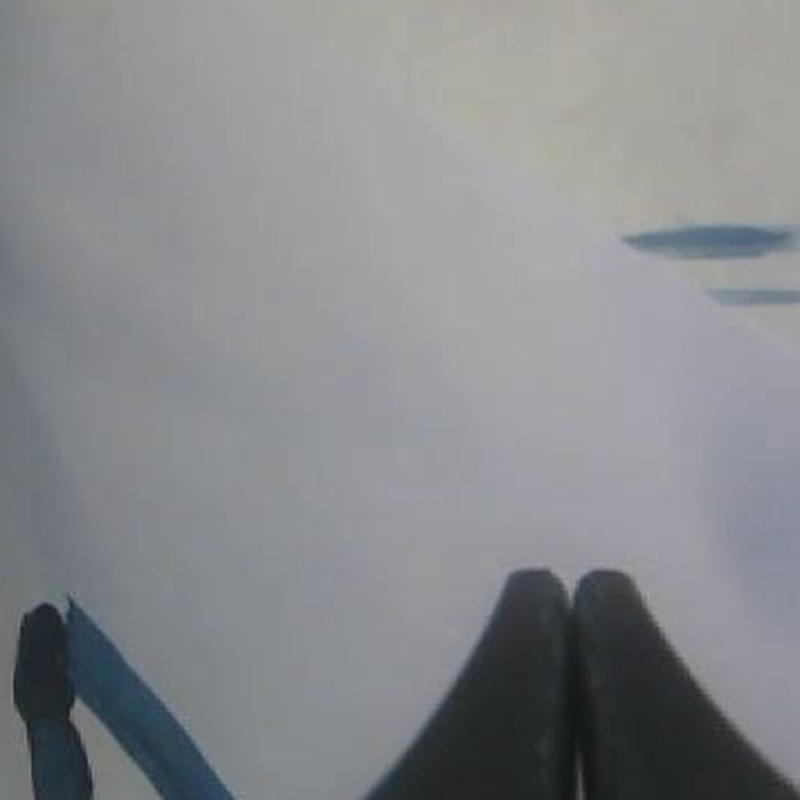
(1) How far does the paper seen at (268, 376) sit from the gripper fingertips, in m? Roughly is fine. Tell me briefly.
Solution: roughly 0.06 meters
